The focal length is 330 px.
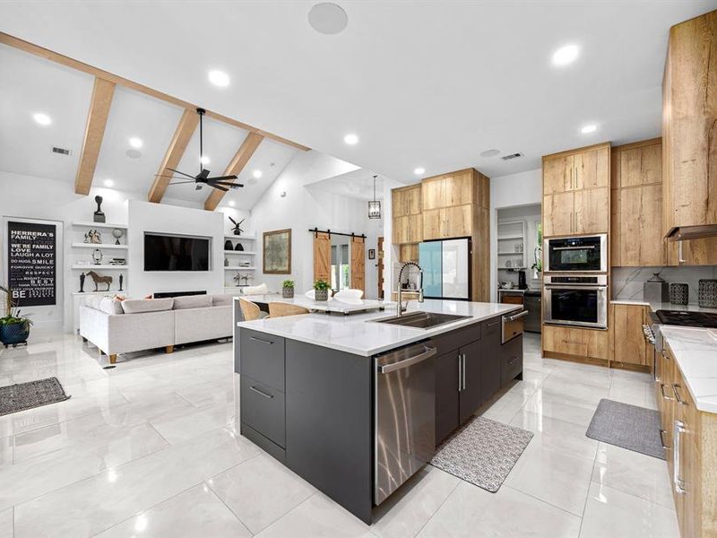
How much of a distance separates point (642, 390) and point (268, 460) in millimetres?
3704

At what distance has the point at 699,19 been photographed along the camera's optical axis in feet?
7.15

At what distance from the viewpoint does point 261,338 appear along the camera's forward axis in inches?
87.4

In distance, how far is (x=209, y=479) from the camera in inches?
77.3

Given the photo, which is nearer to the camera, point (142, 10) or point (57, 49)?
point (142, 10)

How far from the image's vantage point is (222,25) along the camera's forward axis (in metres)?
2.26

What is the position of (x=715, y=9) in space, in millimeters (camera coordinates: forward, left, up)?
(2116, -2258, 1642)

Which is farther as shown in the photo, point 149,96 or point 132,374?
point 149,96

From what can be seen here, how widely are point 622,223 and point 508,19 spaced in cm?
337

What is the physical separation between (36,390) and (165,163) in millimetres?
5413

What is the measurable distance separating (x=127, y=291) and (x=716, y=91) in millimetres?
9475

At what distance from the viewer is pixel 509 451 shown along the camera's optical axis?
7.41 feet

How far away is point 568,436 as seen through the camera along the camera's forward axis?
2468 millimetres

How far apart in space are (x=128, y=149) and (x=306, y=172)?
3819mm

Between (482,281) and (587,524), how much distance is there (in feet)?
13.9

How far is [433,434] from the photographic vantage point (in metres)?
2.06

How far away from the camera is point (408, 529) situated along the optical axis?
1.59 meters

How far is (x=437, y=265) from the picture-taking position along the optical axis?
18.6 feet

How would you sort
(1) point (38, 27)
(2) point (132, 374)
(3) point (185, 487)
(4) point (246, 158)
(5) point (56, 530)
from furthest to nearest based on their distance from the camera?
(4) point (246, 158) > (2) point (132, 374) > (1) point (38, 27) > (3) point (185, 487) > (5) point (56, 530)

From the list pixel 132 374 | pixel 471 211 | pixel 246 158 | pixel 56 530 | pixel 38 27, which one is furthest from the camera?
pixel 246 158

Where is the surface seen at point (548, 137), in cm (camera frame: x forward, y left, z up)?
(411, -234, 162)

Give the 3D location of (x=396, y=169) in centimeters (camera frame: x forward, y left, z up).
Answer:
(550, -63, 164)

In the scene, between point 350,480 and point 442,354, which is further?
point 442,354
